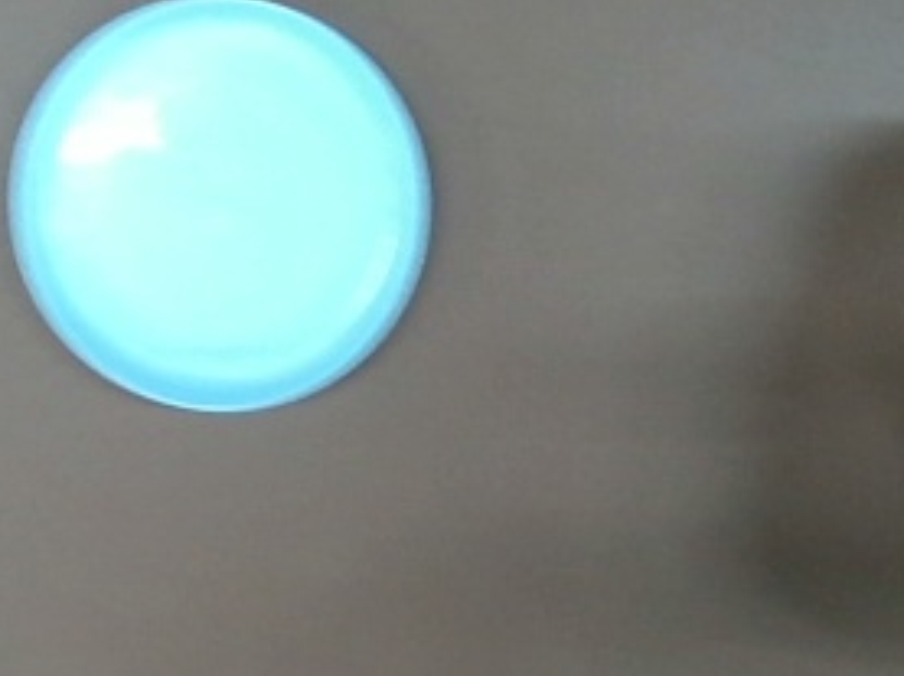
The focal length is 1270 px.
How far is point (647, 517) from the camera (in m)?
0.624
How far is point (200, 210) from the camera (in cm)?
58.2
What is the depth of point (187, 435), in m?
0.612
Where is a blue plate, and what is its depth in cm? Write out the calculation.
Location: (220, 164)
Opposite edges: (11, 204), (429, 204)
Span in pixels = 429 - 11 = 418 px
True span ≈ 19.0 cm
Distance = focal length × true span / span in pixels = 1270 × 19.0 / 418 = 57.7 cm
